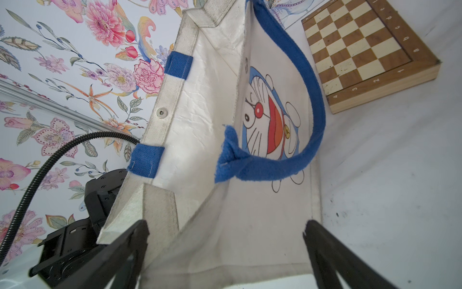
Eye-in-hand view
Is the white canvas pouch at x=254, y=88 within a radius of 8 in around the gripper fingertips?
yes
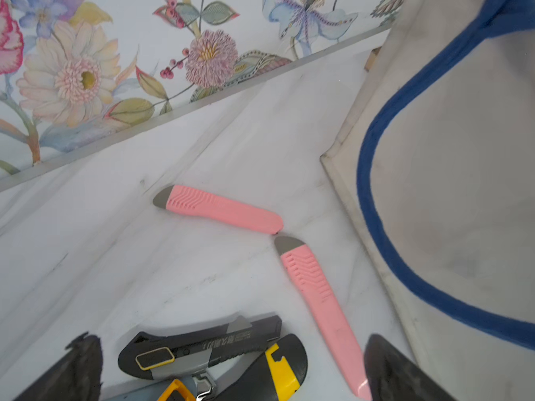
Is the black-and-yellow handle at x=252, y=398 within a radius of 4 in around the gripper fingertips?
no
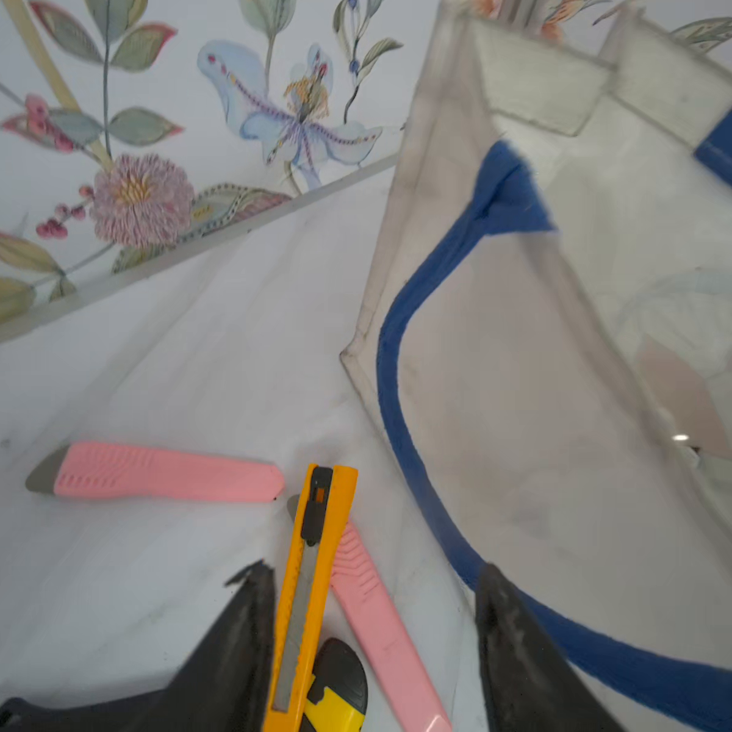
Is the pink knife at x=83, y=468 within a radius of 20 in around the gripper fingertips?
yes
